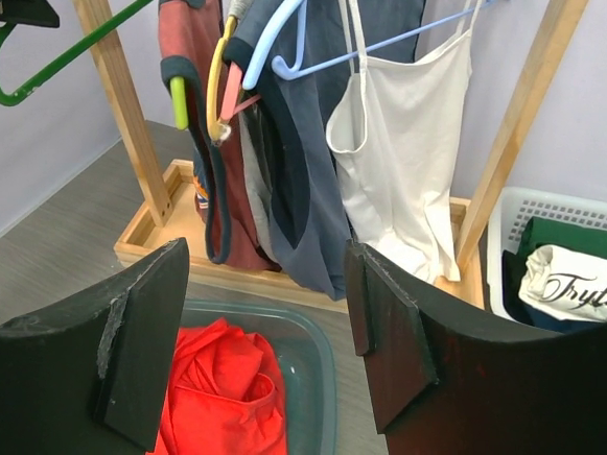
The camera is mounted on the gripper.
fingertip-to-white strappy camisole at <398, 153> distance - 40 cm
